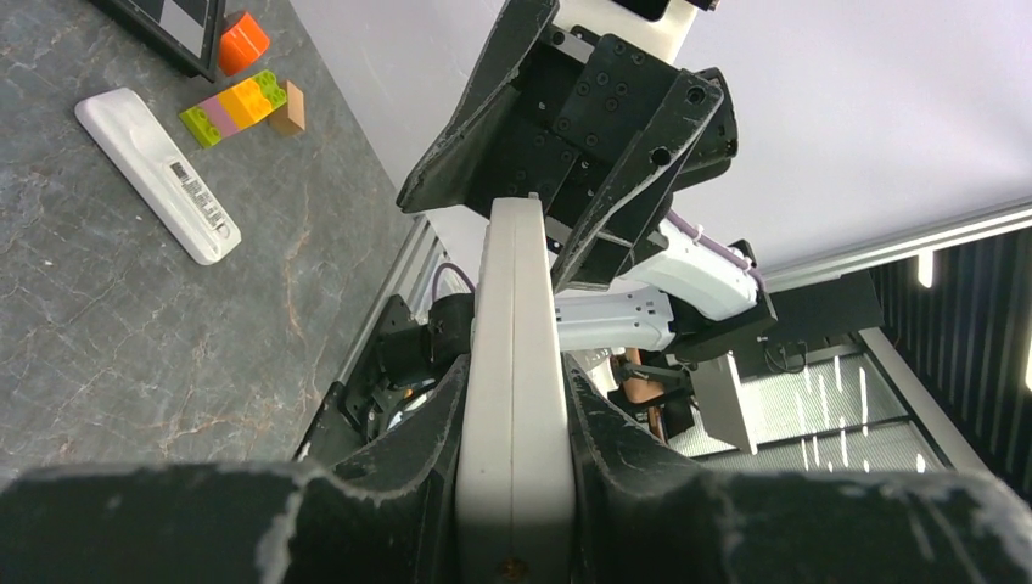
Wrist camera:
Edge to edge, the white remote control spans 42 mm.
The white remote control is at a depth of 356 mm.
